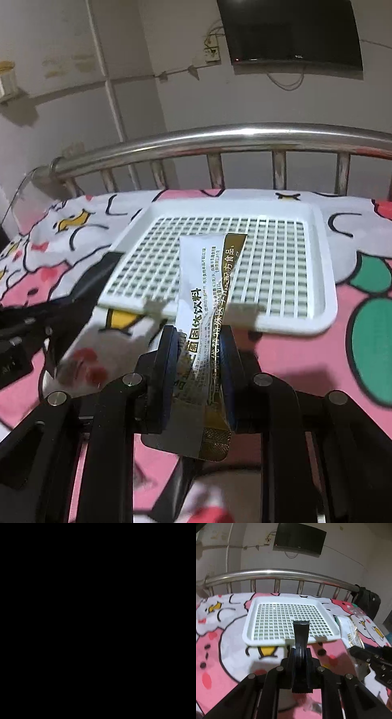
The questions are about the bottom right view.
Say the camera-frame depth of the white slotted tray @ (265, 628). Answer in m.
About 0.286 meters
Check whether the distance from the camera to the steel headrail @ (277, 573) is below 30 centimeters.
No
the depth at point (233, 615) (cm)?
About 31.3 centimeters
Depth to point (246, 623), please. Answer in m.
About 0.256 meters
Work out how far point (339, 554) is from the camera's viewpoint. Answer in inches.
About 49.6 inches
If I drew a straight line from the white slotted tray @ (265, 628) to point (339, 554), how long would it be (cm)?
About 185.2 centimeters
